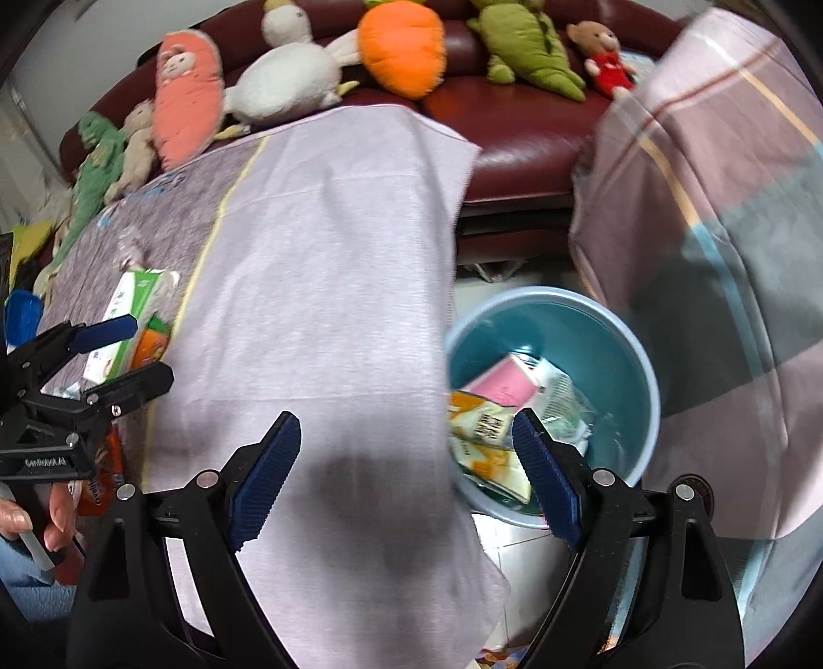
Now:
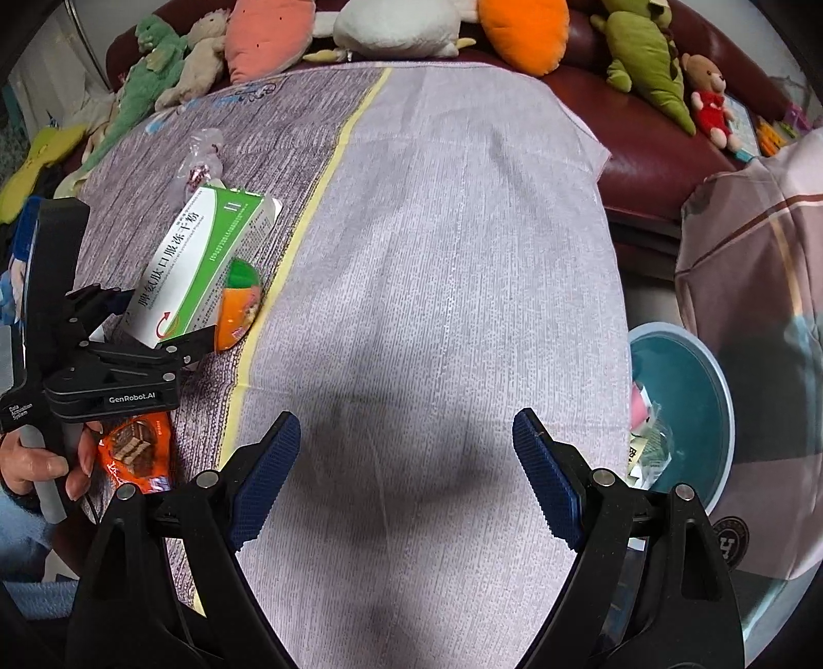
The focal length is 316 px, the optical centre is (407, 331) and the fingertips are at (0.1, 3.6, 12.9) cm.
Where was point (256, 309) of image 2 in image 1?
[161, 350]
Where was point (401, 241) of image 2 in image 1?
[243, 282]
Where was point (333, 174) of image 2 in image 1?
[211, 243]
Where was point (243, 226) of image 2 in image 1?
[149, 295]
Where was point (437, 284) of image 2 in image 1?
[261, 307]
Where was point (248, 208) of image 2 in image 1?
[152, 282]
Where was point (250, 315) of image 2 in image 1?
[157, 354]
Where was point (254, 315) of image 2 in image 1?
[159, 354]
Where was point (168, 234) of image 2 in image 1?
[108, 309]
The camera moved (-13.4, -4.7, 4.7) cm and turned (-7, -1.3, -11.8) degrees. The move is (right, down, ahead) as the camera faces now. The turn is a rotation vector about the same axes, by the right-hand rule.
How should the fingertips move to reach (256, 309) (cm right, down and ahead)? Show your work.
Same point in image 1: (161, 350)
Lens distortion: too large to triangulate
Depth ≈ 19.8 cm
Right of the camera ≈ -10.3 cm
Down from the camera ≈ -1.5 cm
From the fingertips = (right, down, depth) - fingertips = (-10.3, -1.5, 19.8) - (0.1, 3.6, 12.9) = (-10.4, -5.1, 6.9) cm
Would closing now pinch that exact spot? no
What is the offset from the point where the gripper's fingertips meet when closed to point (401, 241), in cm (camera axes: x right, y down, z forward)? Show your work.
Same point in image 1: (243, 282)
Lens distortion: too large to triangulate
Depth ≈ 22.3 cm
Right of the camera ≈ -0.5 cm
Down from the camera ≈ -6.6 cm
From the fingertips = (right, down, depth) - fingertips = (-0.5, -6.6, 22.3) - (0.1, 3.6, 12.9) = (-0.6, -10.2, 9.4) cm
Would closing now pinch that exact spot? no
